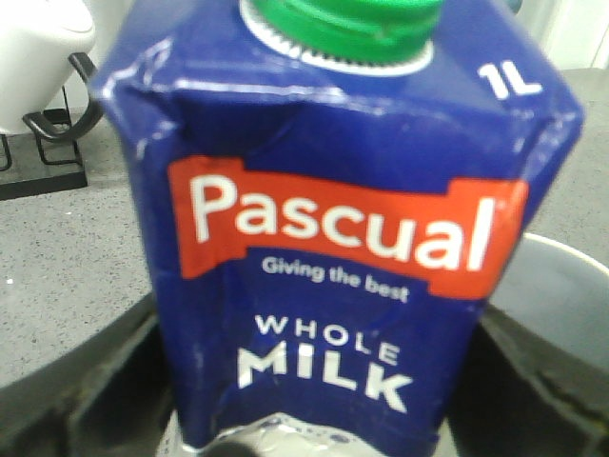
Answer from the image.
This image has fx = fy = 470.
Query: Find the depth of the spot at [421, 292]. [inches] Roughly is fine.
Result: 3
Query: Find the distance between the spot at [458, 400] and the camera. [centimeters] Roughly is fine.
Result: 10
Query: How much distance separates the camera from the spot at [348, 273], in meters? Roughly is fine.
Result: 0.07
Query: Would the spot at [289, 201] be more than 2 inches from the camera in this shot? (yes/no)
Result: Yes.
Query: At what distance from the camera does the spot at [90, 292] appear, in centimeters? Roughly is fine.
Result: 27
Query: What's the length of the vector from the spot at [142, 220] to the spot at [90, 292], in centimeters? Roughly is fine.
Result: 23
